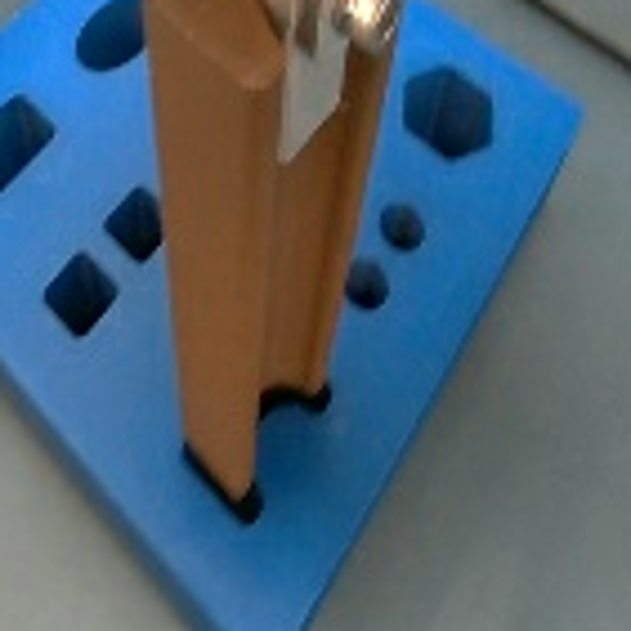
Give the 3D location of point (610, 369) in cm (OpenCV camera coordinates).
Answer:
(13.0, 1.7, 33.4)

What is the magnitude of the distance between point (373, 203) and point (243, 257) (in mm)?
156

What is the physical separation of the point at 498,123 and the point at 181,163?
21.3 cm

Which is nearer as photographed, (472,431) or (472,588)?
(472,588)

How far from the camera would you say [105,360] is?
25.1cm

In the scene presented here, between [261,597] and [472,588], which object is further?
[472,588]

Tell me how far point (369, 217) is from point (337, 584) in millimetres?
109

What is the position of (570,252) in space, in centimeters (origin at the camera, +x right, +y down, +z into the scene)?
(12.2, -2.4, 35.6)

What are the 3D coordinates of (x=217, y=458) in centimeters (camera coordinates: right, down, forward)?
(-3.1, 3.3, 21.7)

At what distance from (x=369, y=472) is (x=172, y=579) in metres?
0.072

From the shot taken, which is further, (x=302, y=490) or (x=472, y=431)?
(x=472, y=431)

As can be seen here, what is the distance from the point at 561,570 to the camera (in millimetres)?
296

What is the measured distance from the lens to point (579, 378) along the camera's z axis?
1.083 feet

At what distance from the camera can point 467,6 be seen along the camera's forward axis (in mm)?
418

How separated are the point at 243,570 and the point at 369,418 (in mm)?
60

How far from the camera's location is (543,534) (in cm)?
30.1

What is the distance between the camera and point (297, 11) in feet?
0.359

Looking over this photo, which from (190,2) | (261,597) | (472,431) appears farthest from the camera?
(472,431)

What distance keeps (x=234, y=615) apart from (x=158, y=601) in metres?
0.058

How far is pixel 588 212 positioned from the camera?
1.205ft

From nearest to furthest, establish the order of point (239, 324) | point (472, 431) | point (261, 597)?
1. point (239, 324)
2. point (261, 597)
3. point (472, 431)

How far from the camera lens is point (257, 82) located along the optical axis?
4.31 inches

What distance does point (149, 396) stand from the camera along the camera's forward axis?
249 millimetres
